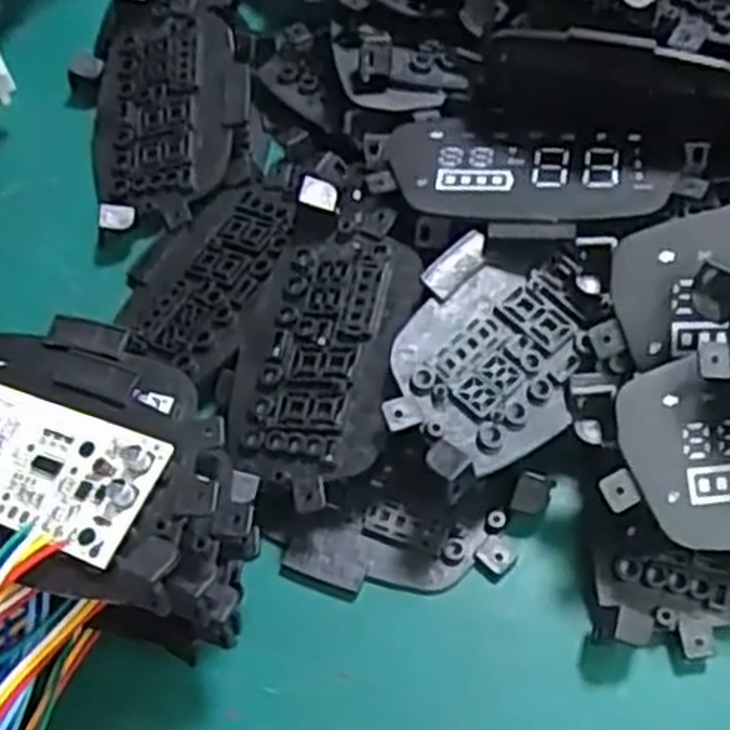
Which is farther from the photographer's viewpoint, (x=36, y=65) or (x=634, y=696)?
(x=36, y=65)

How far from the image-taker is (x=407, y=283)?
1.079ft

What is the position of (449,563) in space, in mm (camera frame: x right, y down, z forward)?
(28, 67, 307)

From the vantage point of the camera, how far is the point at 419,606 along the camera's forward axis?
0.302 meters

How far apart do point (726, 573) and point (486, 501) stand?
80 mm

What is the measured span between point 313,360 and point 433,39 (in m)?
0.151

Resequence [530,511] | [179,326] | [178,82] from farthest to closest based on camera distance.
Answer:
[178,82] > [179,326] > [530,511]

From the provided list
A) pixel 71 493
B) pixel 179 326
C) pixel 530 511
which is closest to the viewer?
pixel 71 493

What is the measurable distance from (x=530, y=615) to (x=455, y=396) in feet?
0.251

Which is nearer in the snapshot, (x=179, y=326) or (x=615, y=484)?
(x=615, y=484)

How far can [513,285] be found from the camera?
32.1cm

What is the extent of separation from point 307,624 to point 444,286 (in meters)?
0.122

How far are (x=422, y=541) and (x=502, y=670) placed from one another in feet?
0.165

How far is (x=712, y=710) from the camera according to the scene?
0.279 metres

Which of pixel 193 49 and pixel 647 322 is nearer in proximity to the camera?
pixel 647 322

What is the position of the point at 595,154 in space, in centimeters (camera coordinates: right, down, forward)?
(8.2, -7.3, 34.4)

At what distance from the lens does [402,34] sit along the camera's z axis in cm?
39.4

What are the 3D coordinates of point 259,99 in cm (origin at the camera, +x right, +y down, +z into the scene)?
(-4.5, -11.1, 41.5)

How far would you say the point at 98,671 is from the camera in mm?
290

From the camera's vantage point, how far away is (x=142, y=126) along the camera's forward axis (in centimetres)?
40.8

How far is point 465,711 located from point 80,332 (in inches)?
6.87

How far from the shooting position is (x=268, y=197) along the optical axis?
379 mm

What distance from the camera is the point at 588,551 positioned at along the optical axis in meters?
0.305
